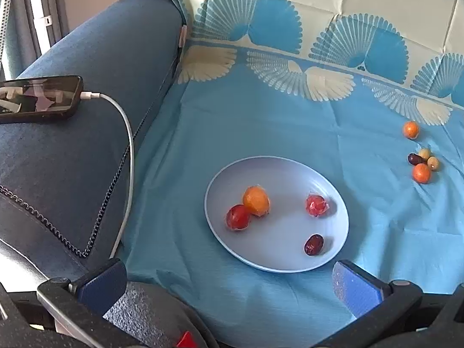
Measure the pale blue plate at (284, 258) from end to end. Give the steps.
Real size ≈ 19.9 cm
Edge pixels: (204, 214), (348, 214)
Apparent size = 348 - 204 = 144 px
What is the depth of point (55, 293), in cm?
8.3
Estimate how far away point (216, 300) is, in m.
0.341
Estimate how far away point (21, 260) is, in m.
0.236
